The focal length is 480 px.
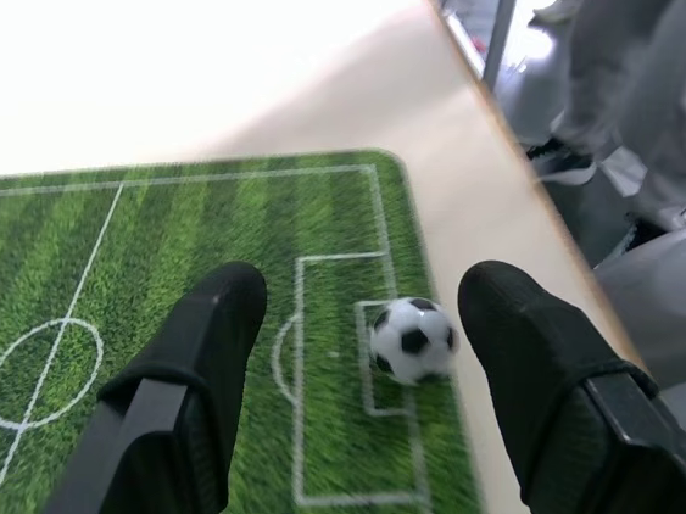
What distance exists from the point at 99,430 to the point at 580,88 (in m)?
1.171

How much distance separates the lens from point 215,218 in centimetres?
19.1

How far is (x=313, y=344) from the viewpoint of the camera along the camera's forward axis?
145mm

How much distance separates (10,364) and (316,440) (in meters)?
0.103

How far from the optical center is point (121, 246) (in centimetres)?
18.4

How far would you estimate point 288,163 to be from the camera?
21.3 centimetres

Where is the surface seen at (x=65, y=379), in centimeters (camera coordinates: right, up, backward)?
(-8.5, -3.8, -14.3)

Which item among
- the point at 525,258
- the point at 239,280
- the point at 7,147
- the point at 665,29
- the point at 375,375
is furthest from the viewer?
the point at 665,29

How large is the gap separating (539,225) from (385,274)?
0.199 feet

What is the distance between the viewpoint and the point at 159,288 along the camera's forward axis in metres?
0.167

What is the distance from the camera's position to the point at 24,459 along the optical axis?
0.126 meters

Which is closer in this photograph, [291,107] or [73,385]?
[73,385]

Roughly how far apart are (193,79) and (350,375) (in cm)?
22.3

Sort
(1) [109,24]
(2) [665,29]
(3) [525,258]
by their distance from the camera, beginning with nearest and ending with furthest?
1. (3) [525,258]
2. (1) [109,24]
3. (2) [665,29]

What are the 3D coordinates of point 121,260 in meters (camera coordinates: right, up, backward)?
(-0.084, -0.001, -0.178)

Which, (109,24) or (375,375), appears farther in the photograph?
(109,24)

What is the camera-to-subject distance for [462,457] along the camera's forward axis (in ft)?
0.387

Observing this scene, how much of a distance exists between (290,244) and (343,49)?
0.568 ft

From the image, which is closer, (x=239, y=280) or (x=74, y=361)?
(x=239, y=280)

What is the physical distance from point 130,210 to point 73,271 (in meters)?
0.036

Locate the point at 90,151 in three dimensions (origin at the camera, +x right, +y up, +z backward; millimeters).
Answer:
(-127, 53, -237)

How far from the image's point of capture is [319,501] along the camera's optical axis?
11.3 cm

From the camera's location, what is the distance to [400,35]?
305mm
